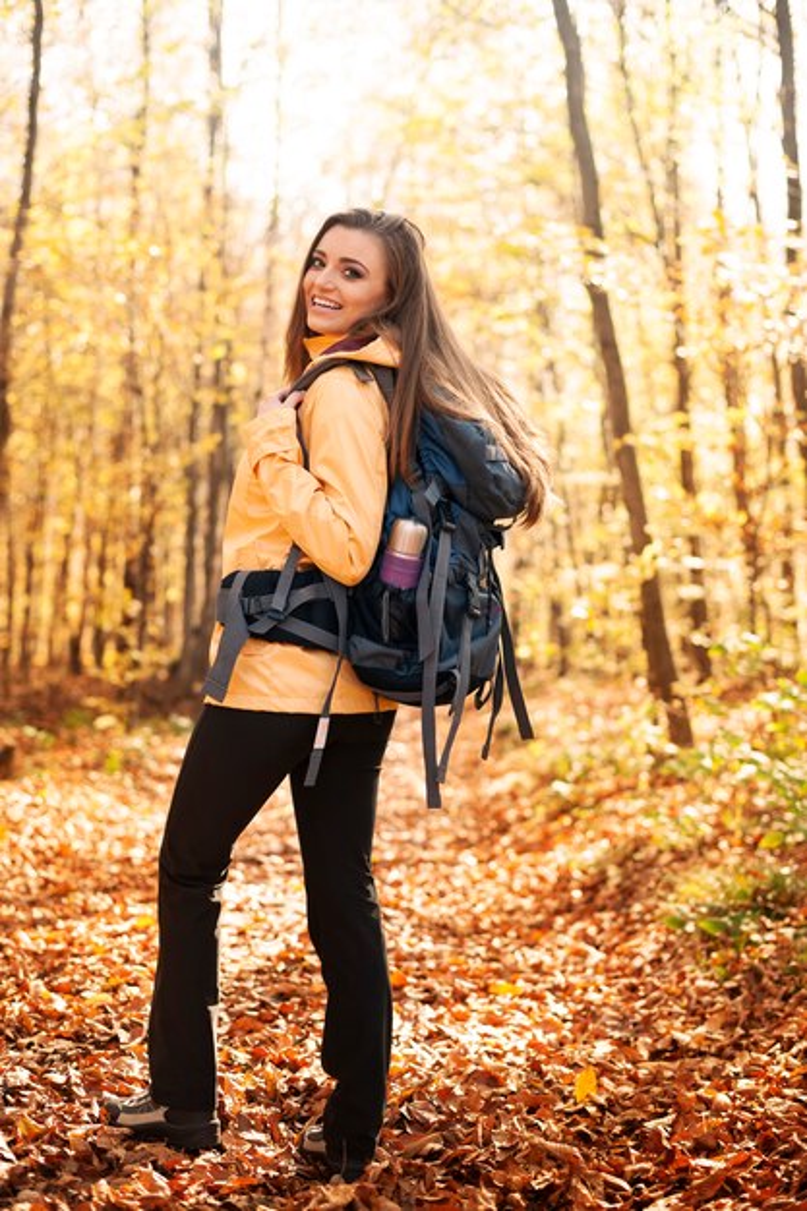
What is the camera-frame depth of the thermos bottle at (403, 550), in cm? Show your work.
Edge pixels: (411, 519), (397, 590)
Real size across the line of sight ~ 17.8 cm
Apparent size = sqrt((411 - 397)**2 + (590 - 519)**2) = 72 px
Focal length ~ 1180 px
Distance = focal length * real size / apparent size = 1180 * 17.8 / 72 = 291.7 cm
